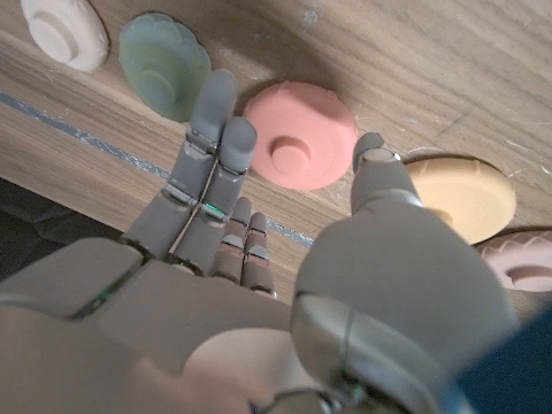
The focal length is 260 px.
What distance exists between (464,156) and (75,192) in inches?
18.85

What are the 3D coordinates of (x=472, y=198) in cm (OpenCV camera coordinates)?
(12.5, -0.5, 18.1)

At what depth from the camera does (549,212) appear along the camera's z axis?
199mm

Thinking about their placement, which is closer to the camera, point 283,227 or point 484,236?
point 484,236

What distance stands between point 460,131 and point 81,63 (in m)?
0.243

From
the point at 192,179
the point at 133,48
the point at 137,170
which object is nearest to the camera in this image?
the point at 192,179

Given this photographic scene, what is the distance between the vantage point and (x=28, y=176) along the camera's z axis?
14.71 inches

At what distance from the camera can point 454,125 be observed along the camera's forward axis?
0.164m

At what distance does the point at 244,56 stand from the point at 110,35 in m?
0.093

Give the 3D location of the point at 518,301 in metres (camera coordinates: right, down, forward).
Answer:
(0.255, 0.094, 0.302)

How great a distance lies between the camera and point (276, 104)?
0.526ft

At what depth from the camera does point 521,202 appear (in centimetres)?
19.7

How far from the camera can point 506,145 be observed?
16.7cm

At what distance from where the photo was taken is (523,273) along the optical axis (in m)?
0.221

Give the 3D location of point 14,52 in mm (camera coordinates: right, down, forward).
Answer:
(-215, -117, 192)

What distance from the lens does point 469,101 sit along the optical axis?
152 millimetres

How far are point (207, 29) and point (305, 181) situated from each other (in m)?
0.111

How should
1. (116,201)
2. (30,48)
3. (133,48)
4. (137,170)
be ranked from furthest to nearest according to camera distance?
(116,201), (137,170), (30,48), (133,48)

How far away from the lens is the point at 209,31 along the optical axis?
15.0cm

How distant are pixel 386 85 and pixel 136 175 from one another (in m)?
0.268

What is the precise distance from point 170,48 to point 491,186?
0.681ft

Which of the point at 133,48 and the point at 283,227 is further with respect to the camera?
the point at 283,227

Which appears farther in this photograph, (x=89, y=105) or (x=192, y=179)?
(x=89, y=105)
